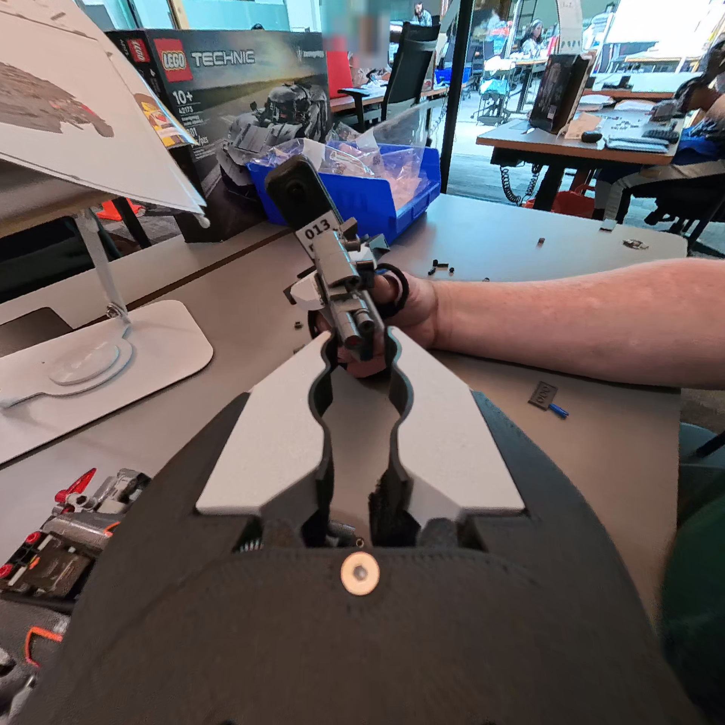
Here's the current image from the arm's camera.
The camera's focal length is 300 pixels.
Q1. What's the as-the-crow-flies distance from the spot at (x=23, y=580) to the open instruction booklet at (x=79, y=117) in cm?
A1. 33.3 centimetres or so.

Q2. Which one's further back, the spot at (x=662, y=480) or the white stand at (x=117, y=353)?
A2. The white stand at (x=117, y=353) is more distant.

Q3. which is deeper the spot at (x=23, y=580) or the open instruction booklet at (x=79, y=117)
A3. The open instruction booklet at (x=79, y=117) is the farther one.

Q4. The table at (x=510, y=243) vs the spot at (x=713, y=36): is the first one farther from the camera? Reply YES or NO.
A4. NO

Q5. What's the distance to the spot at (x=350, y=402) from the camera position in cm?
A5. I'd say 28.6 centimetres.

